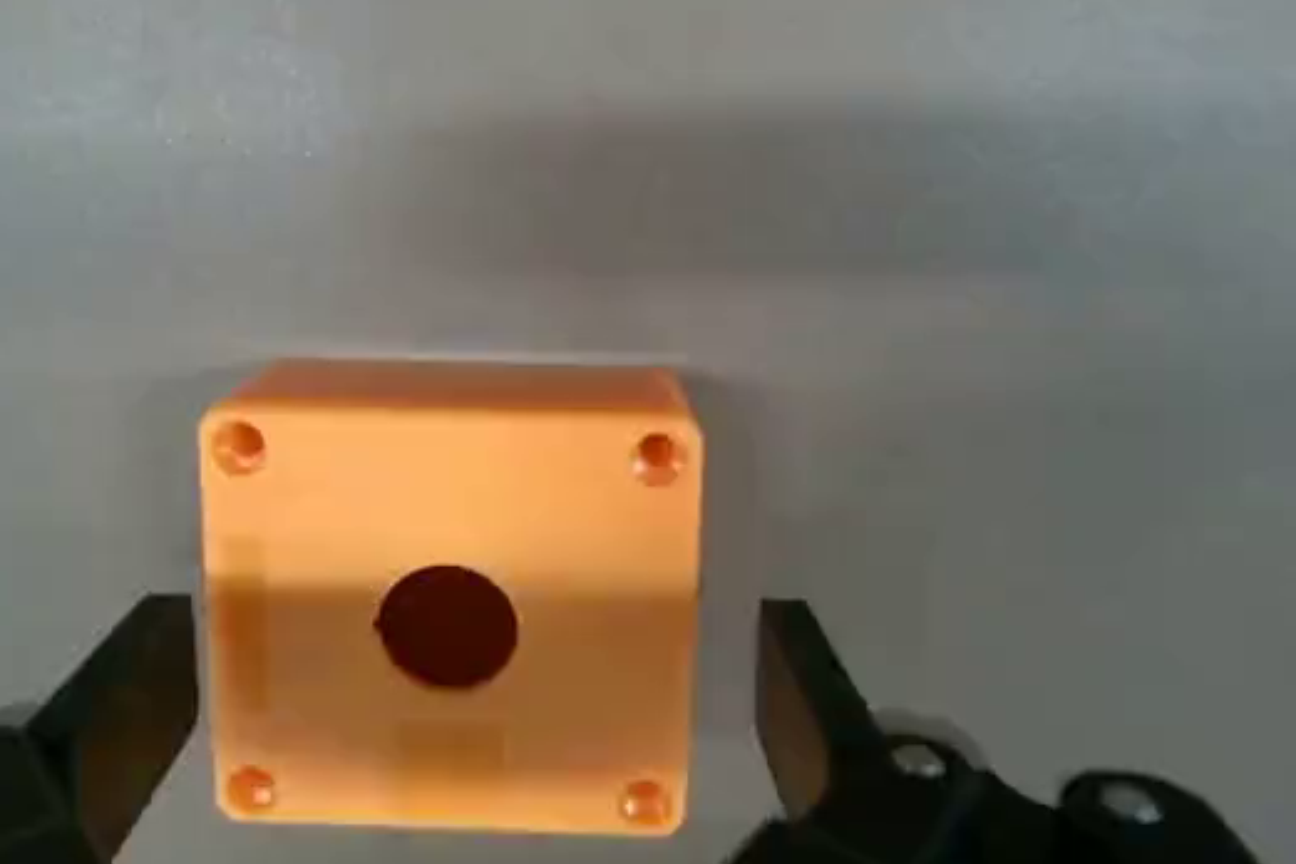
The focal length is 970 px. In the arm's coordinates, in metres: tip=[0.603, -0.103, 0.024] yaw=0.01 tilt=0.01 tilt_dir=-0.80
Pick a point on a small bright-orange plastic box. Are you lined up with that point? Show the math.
Small bright-orange plastic box: at (579, 688)
Going straight down, the gripper lands at: (482, 614)
Gap right in the image ≈ 0.015 m
Gap up in the image ≈ -0.010 m
Image right, in the arm's axes = (cos(yaw), sin(yaw)) = (cos(0.01), sin(0.01)) = (1.000, 0.010)
Image up, in the arm's axes = (-sin(yaw), cos(yaw)) = (-0.010, 1.000)
Move = gap right × image right + gap up × image up = 0.015 × (1.000, 0.010) + (-0.010) × (-0.010, 1.000) = (0.015, -0.010) m
Goal = tip + move = (0.603, -0.103) + (0.015, -0.010) = (0.618, -0.113) m
Distance to move = √(0.015² + (-0.010)²) = 0.018 m
Lined up (within 0.02 m)? 0.018 < 0.02, so yes
